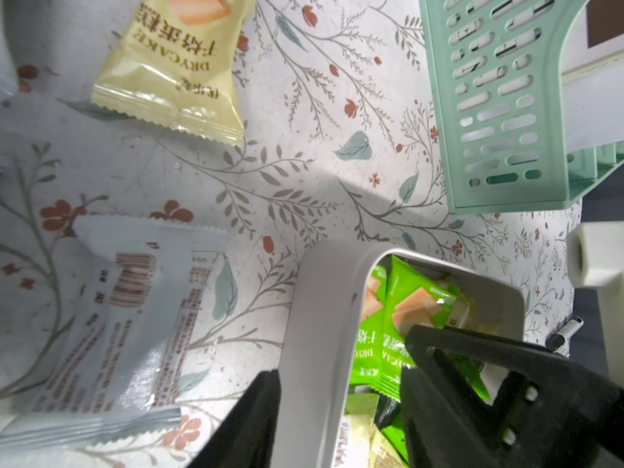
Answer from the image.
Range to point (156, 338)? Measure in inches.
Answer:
4.4 in
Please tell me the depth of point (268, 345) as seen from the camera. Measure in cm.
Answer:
15.4 cm
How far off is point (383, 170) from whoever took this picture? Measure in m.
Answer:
0.197 m
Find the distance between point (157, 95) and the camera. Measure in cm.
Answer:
11.2 cm
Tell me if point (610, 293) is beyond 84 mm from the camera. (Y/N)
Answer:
Y
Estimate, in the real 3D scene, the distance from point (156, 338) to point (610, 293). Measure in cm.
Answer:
22.2 cm
